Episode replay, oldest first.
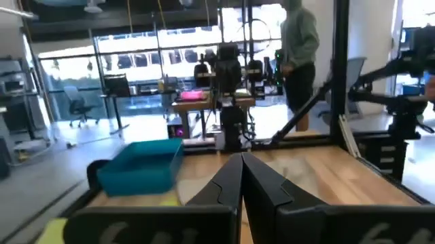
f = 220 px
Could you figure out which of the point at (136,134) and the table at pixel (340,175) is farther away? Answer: The point at (136,134).
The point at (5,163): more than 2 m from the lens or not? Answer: Yes.
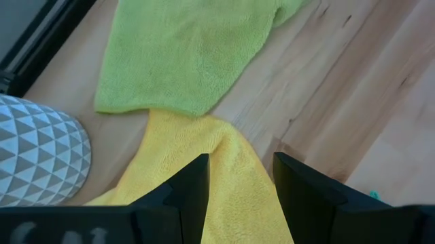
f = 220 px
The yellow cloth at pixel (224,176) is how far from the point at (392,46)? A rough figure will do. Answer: Roughly 0.2 m.
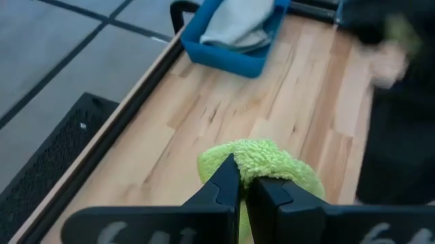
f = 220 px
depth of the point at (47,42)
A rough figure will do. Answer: Roughly 1.8 m.
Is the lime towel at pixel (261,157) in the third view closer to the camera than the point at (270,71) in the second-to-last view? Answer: Yes.
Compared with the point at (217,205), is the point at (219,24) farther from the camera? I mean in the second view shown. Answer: Yes.
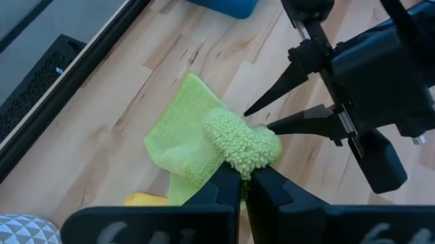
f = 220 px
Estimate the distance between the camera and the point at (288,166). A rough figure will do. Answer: Roughly 0.3 m.
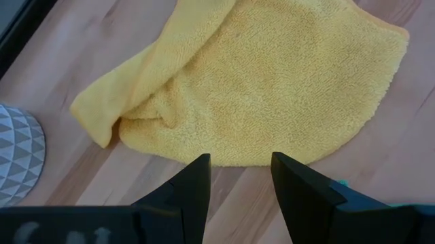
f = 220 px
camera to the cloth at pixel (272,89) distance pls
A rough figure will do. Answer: Roughly 0.2 m.
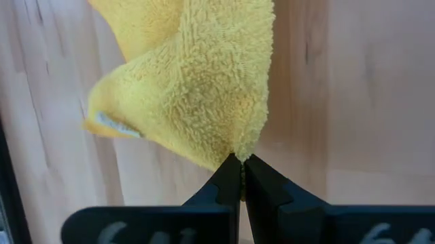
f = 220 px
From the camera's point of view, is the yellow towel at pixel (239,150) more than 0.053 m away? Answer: Yes.
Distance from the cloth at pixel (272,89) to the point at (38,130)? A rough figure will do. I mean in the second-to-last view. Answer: Roughly 0.3 m.
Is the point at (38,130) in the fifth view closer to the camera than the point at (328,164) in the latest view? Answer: No.
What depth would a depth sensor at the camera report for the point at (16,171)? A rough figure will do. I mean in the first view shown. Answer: Roughly 2.9 m.
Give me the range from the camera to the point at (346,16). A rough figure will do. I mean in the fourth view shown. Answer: Roughly 0.4 m.
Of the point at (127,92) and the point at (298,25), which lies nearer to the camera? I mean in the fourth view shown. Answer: The point at (298,25).
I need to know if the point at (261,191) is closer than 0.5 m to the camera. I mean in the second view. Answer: Yes.
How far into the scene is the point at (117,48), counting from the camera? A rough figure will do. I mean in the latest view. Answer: Roughly 0.2 m.
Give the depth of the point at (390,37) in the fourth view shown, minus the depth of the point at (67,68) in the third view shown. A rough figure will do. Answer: -1.5 m.
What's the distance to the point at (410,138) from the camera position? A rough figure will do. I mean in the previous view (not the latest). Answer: Roughly 0.2 m.
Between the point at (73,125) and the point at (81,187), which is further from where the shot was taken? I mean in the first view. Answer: The point at (73,125).
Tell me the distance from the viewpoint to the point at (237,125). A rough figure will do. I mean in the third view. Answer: Roughly 0.4 m.
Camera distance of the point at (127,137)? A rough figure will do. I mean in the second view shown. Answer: Roughly 0.3 m.
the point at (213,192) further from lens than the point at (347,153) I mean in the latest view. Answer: No.
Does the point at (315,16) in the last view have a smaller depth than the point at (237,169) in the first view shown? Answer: No.
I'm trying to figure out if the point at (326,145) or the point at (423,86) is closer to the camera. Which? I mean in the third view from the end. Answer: The point at (423,86).
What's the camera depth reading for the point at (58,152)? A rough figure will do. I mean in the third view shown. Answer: Roughly 0.7 m.
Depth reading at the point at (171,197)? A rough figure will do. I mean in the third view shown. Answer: Roughly 0.4 m.
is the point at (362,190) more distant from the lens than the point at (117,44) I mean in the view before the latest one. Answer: No.
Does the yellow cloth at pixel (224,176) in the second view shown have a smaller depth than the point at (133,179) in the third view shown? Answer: Yes.
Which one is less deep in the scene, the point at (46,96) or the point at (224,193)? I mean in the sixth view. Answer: The point at (224,193).
